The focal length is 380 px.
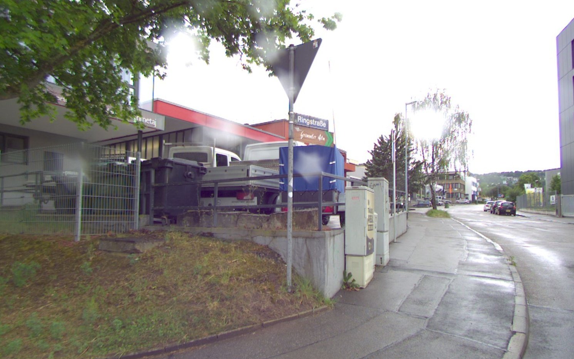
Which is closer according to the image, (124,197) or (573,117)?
(124,197)

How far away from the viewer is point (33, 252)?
18.8 feet

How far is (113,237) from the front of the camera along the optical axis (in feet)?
20.0

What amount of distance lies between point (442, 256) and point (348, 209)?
3.82 meters

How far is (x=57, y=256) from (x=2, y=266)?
82 centimetres

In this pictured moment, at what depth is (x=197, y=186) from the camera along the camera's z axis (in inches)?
292

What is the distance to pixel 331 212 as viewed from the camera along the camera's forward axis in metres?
7.47

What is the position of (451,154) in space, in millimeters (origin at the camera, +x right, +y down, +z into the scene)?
(17520, -2549, 41615)

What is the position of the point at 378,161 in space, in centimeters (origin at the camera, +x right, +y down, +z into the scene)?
(976, -181, 4159)

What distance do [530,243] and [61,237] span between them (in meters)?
13.7

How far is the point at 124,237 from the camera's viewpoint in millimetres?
5718

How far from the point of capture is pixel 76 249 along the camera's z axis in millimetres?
5570

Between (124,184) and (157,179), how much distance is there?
0.58 m

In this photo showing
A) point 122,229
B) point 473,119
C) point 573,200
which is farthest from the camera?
point 473,119

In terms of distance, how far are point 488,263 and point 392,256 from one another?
5.91 feet

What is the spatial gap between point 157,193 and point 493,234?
14816 mm

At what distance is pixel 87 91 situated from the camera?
7803mm

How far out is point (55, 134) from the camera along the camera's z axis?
17.9 m

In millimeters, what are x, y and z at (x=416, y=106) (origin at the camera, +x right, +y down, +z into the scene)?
(14108, -7669, 42676)

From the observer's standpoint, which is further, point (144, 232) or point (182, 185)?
point (182, 185)

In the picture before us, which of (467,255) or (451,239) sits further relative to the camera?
(451,239)

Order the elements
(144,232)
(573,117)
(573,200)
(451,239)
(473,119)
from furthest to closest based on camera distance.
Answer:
(573,117)
(473,119)
(573,200)
(451,239)
(144,232)

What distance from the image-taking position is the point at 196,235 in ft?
19.5
